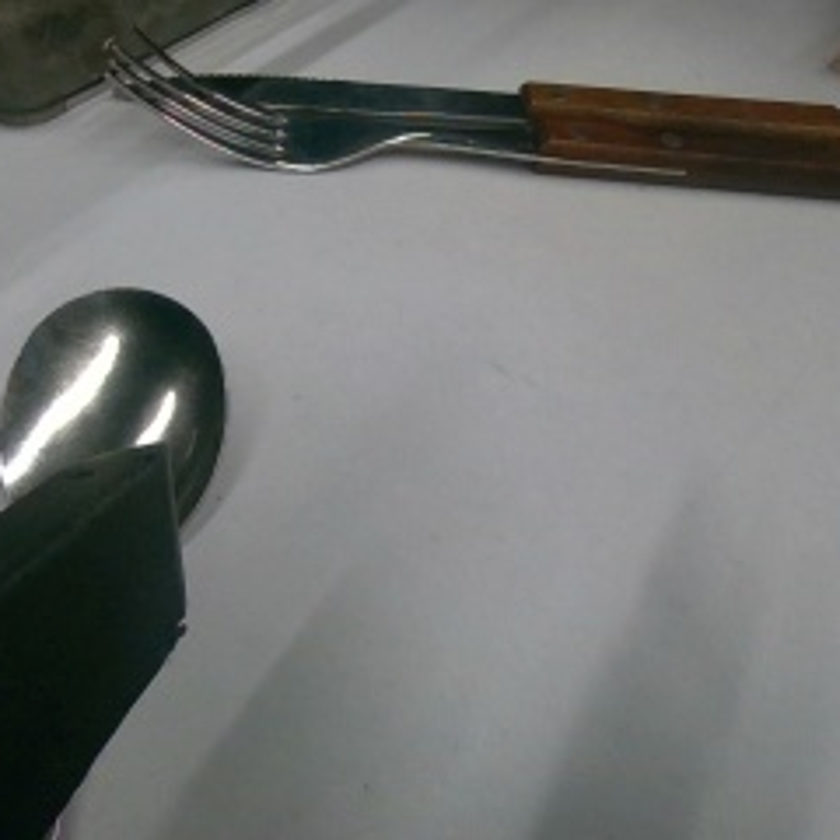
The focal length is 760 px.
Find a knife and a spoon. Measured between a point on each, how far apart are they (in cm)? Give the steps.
Knife: at (670, 138), depth ≈ 20.6 cm
Spoon: at (120, 376), depth ≈ 12.5 cm
Offset across the image ≈ 13.2 cm
Depth offset = 20.6 - 12.5 = 8.1 cm
Total distance = sqrt(offset across the image^2 + depth offset^2) = sqrt(13.2^2 + 8.1^2) = 15.5 cm
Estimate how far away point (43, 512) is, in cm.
6.7
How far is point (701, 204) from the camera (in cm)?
20.6
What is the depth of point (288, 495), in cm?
13.6
